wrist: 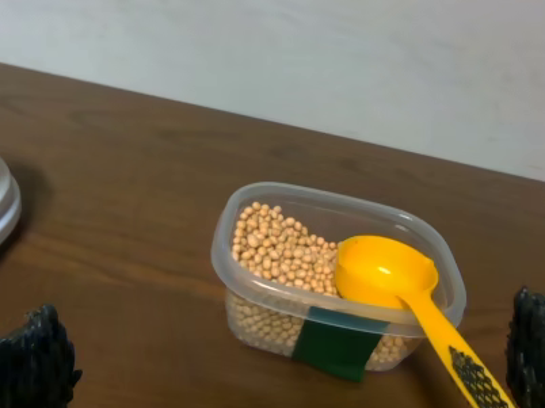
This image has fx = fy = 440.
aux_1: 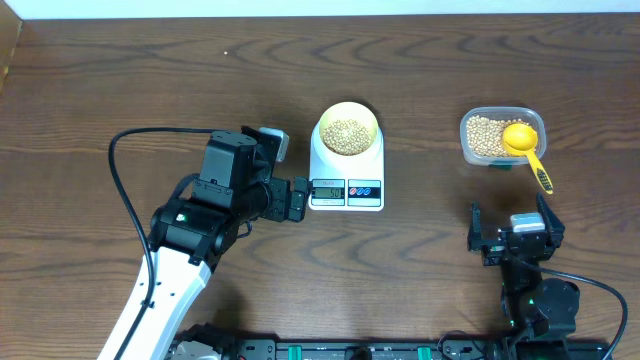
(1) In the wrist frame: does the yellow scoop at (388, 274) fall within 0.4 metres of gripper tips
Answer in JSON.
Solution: {"answer": true}
